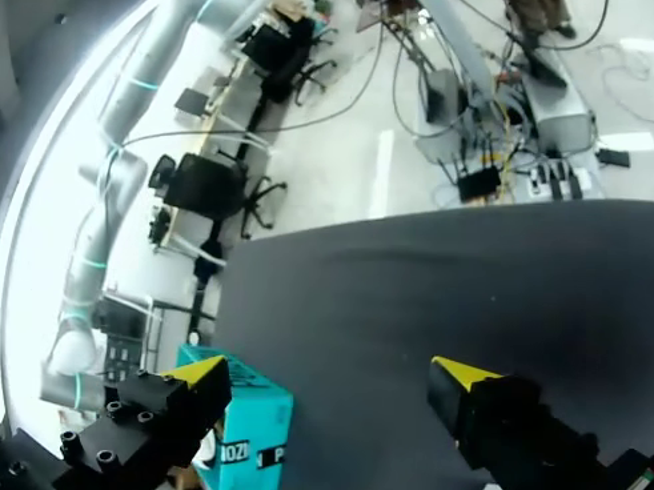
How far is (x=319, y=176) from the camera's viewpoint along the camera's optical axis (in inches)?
84.23

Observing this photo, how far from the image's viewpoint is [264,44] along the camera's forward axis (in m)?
2.515

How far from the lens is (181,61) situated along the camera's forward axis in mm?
2833

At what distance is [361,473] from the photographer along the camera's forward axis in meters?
0.372

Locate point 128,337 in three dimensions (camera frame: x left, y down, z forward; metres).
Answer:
(1.874, 0.849, 2.062)

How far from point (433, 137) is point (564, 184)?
0.560 m

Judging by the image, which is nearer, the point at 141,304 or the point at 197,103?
the point at 141,304

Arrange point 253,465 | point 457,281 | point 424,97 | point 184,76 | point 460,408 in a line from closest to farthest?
1. point 460,408
2. point 457,281
3. point 253,465
4. point 424,97
5. point 184,76

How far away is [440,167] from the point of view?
4.025 feet

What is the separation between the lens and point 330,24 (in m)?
3.352

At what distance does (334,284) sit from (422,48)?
7.335ft

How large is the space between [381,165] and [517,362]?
155.8 cm

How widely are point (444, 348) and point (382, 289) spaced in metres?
0.155

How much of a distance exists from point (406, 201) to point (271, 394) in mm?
1219

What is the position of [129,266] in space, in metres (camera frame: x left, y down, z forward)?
(2.111, 0.215, 2.474)

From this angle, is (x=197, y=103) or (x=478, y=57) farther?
(x=197, y=103)

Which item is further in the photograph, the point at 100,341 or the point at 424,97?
the point at 100,341

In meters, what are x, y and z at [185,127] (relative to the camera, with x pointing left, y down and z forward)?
(1.744, -1.469, 2.953)

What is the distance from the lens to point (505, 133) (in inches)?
36.92

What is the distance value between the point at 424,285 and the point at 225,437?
1.522 feet

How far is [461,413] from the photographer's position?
7.2cm

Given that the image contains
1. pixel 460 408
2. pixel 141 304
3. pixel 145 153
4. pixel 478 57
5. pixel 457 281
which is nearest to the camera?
pixel 460 408

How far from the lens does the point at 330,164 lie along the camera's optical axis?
82.02 inches
